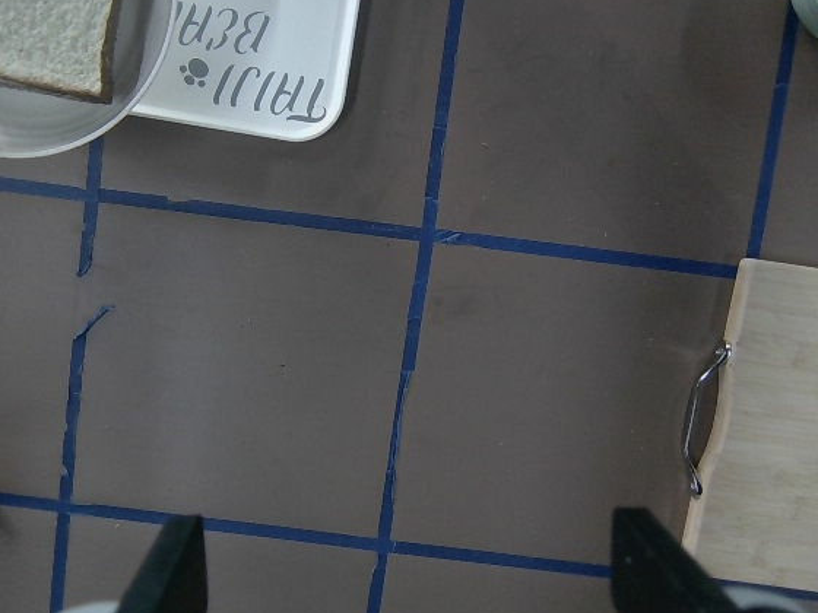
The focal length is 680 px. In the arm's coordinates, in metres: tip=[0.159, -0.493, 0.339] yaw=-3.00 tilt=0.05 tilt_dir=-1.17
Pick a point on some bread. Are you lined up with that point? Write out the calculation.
Bread: at (21, 6)
Going straight down, the gripper lands at: (377, 341)
Gap right in the picture ≈ -0.201 m
Gap up in the picture ≈ 0.208 m
Picture right, in the arm's axes = (cos(yaw), sin(yaw)) = (cos(-3.00), sin(-3.00)) = (-0.990, -0.141)
Picture up, in the arm's axes = (-sin(yaw), cos(yaw)) = (0.141, -0.990)
Move = gap right × picture right + gap up × picture up = -0.201 × (-0.990, -0.141) + 0.208 × (0.141, -0.990) = (0.228, -0.178) m
Target = tip + move = (0.159, -0.493) + (0.228, -0.178) = (0.387, -0.671) m
Length of the move = √(0.228² + (-0.178)²) = 0.289 m
Lined up (within 0.02 m)? 0.289 ≥ 0.02, so no
